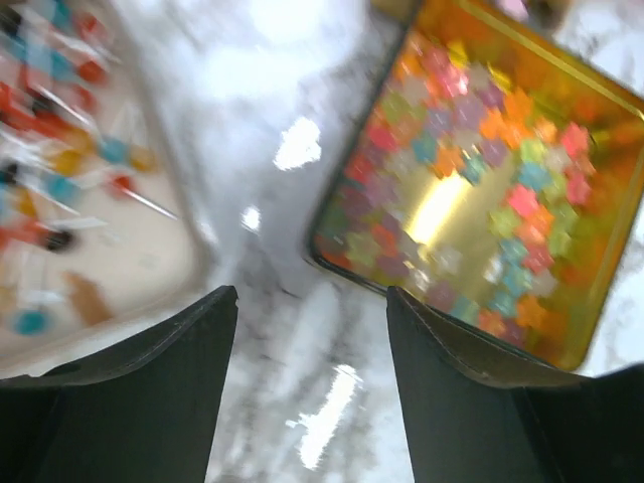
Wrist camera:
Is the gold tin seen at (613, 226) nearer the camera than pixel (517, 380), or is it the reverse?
Pixel (517, 380)
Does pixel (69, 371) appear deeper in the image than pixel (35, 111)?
No
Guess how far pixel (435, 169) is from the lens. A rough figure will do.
Roughly 25 centimeters
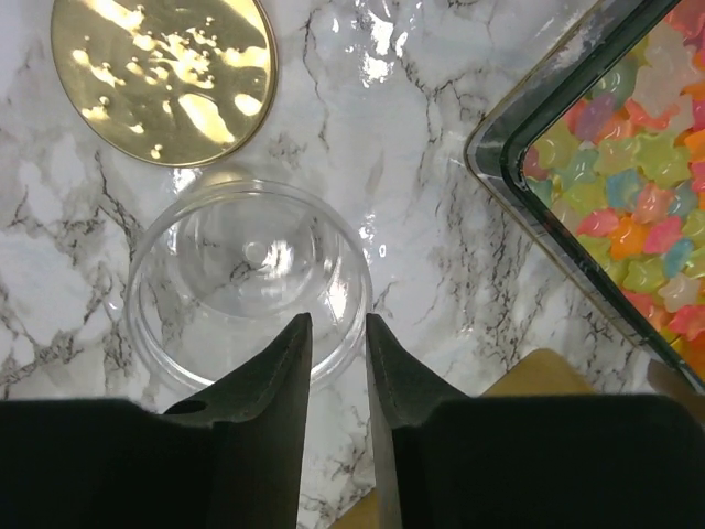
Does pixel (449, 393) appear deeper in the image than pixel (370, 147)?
No
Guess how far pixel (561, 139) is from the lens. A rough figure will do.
Roughly 19 centimeters
